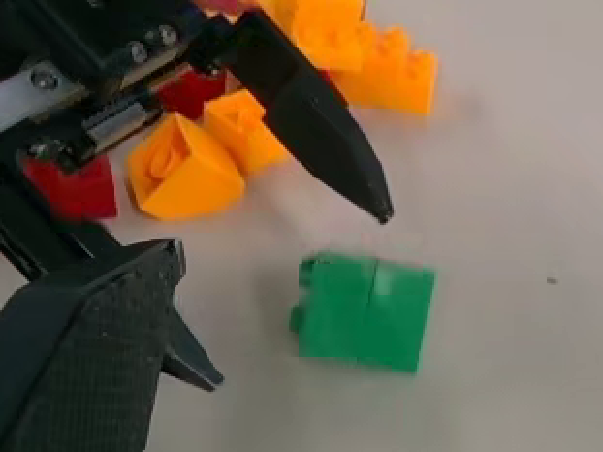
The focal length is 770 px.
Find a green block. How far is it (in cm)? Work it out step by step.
Location: (365, 307)
Edge pixels: (301, 302), (426, 320)
Apparent size = √((426 − 301)² + (320 − 302)²) = 126 px
Physical size ≈ 3.7 cm
Distance = focal length × physical size / apparent size = 770 × 3.7 / 126 = 22.6 cm
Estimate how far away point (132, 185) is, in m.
0.283
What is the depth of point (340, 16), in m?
0.336
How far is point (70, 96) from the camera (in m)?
0.182
